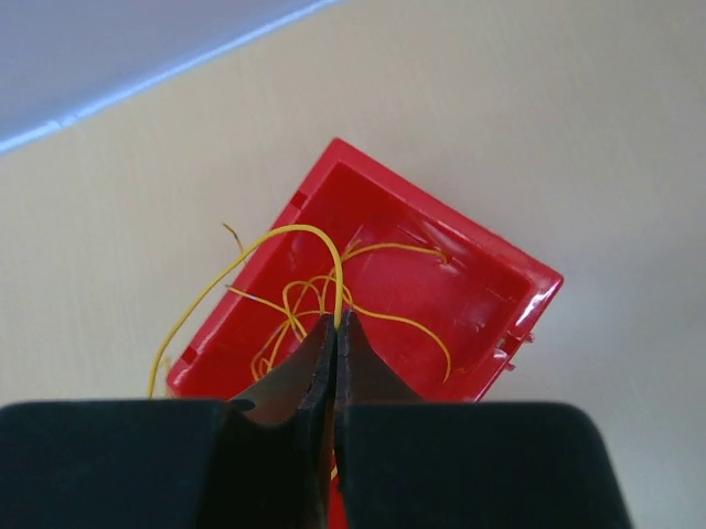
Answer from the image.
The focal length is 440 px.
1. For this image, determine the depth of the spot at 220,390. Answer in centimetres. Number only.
23.7
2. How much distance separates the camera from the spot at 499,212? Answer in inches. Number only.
10.5
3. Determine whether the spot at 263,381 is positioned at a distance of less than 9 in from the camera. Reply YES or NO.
YES
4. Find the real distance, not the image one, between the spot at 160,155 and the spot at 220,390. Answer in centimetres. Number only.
19.3
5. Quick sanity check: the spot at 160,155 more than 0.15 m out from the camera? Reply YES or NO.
YES
